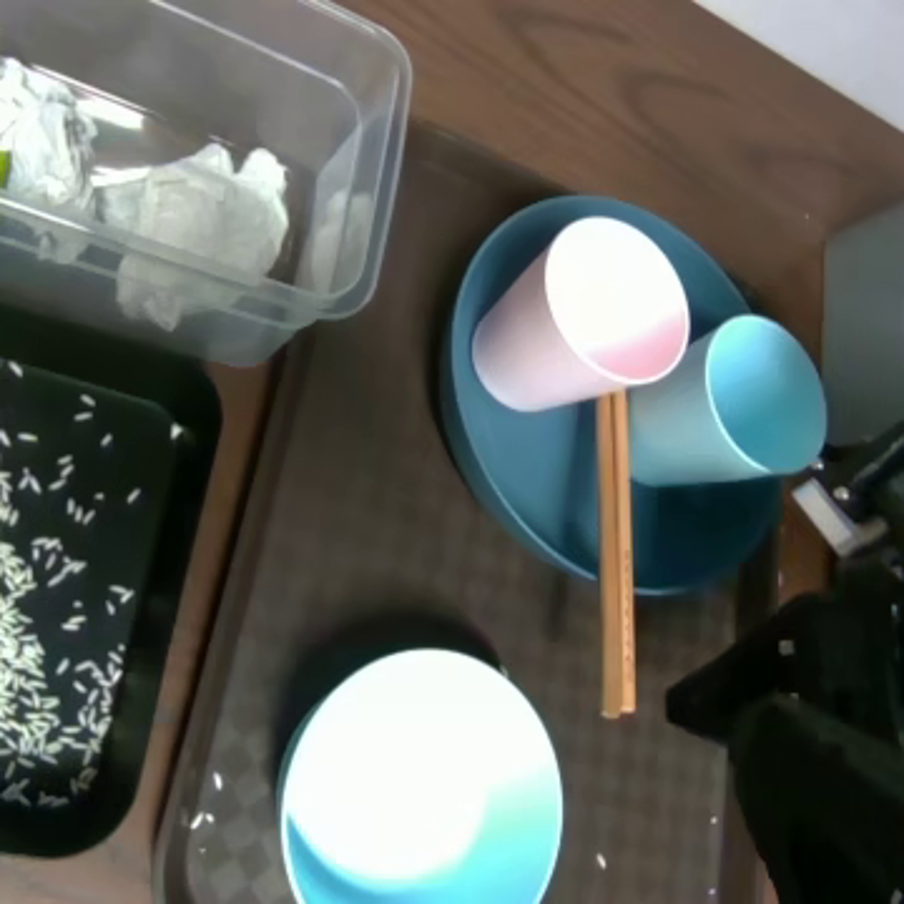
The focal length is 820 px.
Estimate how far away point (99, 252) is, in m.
0.286
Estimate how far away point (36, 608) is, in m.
0.319
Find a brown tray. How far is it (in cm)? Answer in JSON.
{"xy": [377, 566], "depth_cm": 37.8}
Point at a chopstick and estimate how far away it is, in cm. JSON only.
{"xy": [618, 438], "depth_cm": 39.7}
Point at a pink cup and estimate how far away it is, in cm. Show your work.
Pixel: (583, 327)
Endpoints: (517, 407), (660, 252)
Size in pixels = sqrt((660 - 517)^2 + (407 - 252)^2) = 211 px
Real size: about 9.5 cm
Distance from the camera = focal length * real size / size in pixels = 820 * 9.5 / 211 = 36.9 cm
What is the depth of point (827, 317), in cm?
53.8
